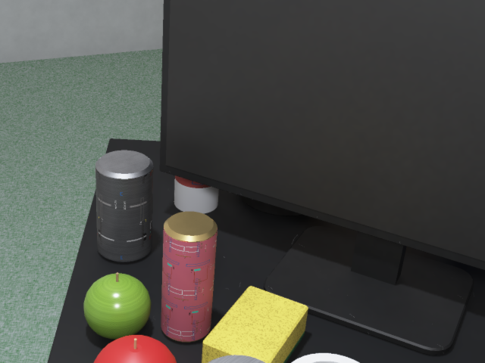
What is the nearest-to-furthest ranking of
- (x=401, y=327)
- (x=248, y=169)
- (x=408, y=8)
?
(x=408, y=8), (x=401, y=327), (x=248, y=169)

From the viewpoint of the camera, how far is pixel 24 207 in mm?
2323

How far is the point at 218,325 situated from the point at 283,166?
0.213m

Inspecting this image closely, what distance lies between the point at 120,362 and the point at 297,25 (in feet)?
1.269

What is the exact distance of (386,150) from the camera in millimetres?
824

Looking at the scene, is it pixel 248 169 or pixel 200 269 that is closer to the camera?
pixel 200 269

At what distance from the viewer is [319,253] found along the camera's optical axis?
95.0cm

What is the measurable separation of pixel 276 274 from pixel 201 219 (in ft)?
0.577

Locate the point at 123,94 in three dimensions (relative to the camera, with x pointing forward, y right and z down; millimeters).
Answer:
(3116, -480, -351)

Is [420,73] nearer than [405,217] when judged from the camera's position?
Yes

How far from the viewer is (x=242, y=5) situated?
827mm

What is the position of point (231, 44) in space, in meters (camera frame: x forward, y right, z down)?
(0.853, -0.012, -0.151)

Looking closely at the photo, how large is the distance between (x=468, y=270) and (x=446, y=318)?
12.3 cm

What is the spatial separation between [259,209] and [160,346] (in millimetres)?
375

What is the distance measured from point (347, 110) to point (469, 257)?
0.208 metres

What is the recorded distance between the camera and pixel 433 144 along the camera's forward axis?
2.618 feet

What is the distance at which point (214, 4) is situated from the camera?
841mm

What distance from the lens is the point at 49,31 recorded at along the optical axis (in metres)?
3.345

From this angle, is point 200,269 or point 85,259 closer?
point 200,269

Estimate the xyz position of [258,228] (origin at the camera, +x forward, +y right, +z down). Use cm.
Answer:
(101.0, 2.1, 6.1)

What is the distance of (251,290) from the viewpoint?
0.827 meters

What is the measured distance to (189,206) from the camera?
3.358 ft

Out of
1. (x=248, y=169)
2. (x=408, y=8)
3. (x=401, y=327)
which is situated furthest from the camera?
(x=248, y=169)
